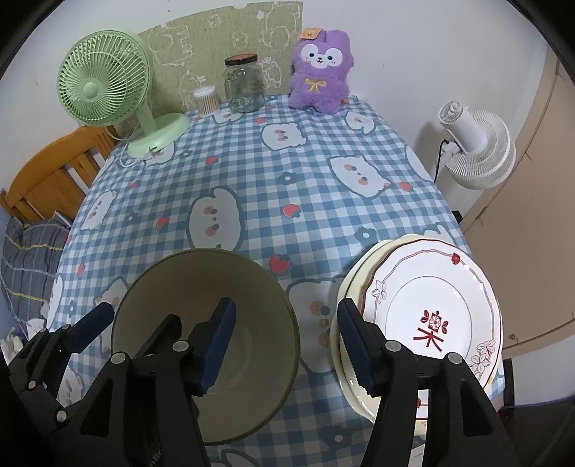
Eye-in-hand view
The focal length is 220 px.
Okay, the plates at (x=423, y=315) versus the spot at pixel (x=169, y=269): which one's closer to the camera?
the spot at pixel (x=169, y=269)
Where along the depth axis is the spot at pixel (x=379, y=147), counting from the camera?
about 0.366 m
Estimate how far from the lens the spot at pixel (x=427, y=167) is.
about 0.762 m
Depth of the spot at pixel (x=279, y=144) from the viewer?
about 0.365 m
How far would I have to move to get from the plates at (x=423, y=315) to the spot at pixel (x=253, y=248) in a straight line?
about 0.205 m
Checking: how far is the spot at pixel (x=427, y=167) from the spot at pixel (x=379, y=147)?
about 0.600 m
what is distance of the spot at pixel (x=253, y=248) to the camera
about 0.261 m
